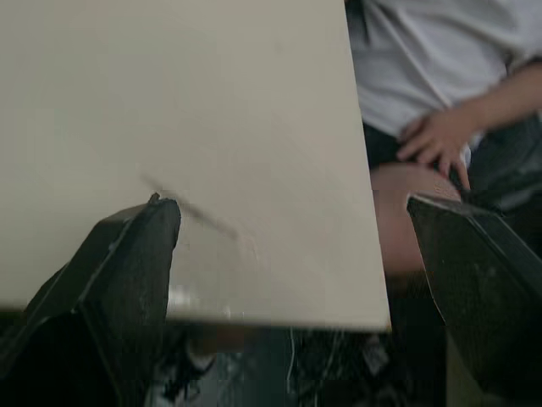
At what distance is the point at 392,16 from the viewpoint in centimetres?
56.2

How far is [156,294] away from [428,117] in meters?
0.602

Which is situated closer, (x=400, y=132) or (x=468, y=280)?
(x=468, y=280)

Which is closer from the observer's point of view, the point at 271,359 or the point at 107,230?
the point at 107,230

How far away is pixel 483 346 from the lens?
0.218 feet

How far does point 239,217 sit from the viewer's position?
0.148 meters

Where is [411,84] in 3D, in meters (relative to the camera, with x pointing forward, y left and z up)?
(0.591, -0.251, 0.210)

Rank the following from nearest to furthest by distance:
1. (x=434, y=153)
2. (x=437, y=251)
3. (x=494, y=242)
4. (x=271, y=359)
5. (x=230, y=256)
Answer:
(x=494, y=242)
(x=437, y=251)
(x=230, y=256)
(x=434, y=153)
(x=271, y=359)

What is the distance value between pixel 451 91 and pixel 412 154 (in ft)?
0.479

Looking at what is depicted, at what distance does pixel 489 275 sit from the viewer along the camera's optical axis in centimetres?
6.4

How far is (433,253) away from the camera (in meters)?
0.086

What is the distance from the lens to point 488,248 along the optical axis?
6.4cm

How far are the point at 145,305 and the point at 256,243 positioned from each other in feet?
0.252

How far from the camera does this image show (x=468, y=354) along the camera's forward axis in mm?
71

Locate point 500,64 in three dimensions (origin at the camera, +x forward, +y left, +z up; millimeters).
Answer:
(561, -392, 233)

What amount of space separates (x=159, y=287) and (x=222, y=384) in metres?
0.913

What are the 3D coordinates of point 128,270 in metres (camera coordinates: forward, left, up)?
(0.064, 0.027, -0.013)

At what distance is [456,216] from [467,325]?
24mm

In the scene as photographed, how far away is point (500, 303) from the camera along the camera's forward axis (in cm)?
6.2

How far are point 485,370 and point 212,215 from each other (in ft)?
0.343

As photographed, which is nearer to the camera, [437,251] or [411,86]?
[437,251]

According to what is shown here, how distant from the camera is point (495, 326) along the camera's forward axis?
0.207 feet

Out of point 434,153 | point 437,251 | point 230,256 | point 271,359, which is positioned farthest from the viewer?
point 271,359
